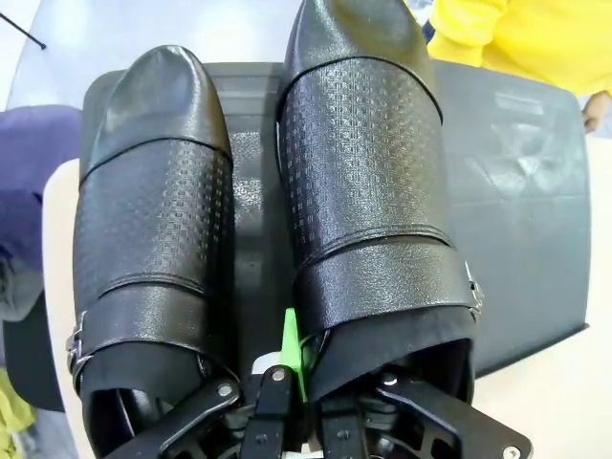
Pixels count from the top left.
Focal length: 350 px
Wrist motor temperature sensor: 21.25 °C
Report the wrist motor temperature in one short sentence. The wrist motor temperature is 21.25 °C.
Which of the two, the larger-looking shoe located at (368, 183) or the spot at (16, 157), is further from the camera? The spot at (16, 157)
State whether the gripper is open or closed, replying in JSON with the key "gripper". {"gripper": "open"}
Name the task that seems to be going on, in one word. Arranging
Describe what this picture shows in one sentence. A wrist-mounted camera looks down past black gripper fingers at a pair of black loafers with woven-textured uppers and side buckles, with people in yellow and purple clothing partly visible around the table.
